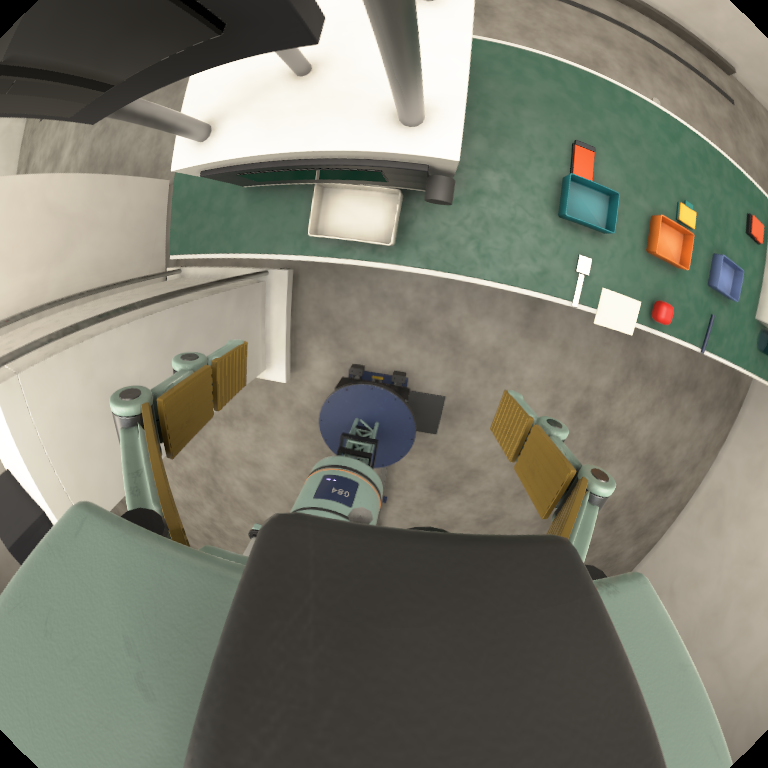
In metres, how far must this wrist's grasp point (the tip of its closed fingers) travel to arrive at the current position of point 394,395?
1.22

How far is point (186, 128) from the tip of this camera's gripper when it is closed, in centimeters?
48.2

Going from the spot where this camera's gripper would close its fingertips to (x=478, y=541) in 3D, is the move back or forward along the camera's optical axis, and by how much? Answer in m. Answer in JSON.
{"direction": "back", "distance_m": 0.181}

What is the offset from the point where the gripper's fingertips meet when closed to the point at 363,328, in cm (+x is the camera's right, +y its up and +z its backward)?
(-9.9, 28.8, -138.2)

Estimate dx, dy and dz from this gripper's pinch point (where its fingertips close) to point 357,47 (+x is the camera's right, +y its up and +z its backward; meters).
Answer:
(-0.032, 0.489, -0.053)

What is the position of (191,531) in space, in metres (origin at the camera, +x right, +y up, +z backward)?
(-2.182, -1.672, -2.785)

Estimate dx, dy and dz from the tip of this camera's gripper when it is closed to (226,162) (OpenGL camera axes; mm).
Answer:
(-248, 360, -163)

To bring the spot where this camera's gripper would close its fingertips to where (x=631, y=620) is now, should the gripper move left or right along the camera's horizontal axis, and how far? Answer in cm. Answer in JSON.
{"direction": "right", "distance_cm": 5.0}

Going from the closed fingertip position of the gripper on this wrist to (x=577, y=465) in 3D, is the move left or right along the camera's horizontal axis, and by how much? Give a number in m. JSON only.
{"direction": "right", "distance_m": 0.102}

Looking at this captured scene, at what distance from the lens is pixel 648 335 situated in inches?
52.52

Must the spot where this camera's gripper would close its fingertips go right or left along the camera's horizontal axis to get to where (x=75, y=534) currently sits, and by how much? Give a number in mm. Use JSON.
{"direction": "left", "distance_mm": 42}

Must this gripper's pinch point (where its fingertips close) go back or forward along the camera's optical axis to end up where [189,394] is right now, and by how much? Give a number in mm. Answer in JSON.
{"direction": "back", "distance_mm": 76}

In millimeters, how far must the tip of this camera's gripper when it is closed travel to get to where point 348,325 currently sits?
1430

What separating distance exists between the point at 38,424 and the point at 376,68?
930 mm

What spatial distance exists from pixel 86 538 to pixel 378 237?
0.68 metres

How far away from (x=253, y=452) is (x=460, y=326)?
162.9 cm

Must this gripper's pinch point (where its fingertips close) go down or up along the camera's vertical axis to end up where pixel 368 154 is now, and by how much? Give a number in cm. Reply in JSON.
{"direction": "up", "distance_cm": 32.0}

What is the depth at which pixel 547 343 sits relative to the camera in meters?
1.47

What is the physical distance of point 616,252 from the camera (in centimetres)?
53.7

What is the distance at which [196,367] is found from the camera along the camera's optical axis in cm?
14.4
